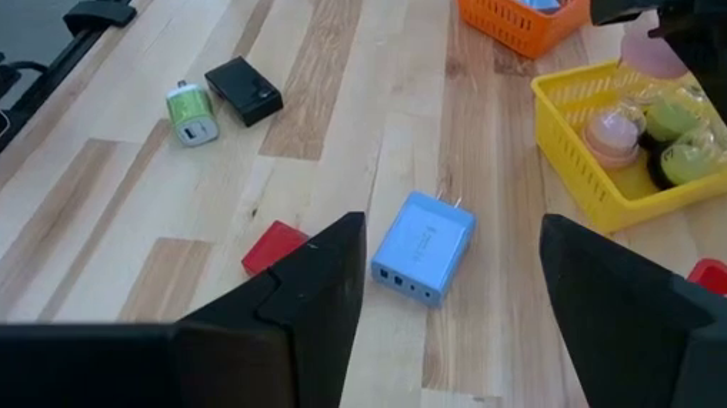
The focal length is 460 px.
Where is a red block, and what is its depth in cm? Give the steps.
Location: (282, 238)
Opposite edges: (244, 265), (294, 228)
Span in the image = sqrt((294 - 244)**2 + (265 - 228)**2) = 62 px
Physical span ~ 3.6 cm
Distance = focal length * physical span / span in the image = 460 * 3.6 / 62 = 26.7 cm
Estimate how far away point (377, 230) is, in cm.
30.6
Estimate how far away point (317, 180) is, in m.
0.329
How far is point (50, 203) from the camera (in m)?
0.309
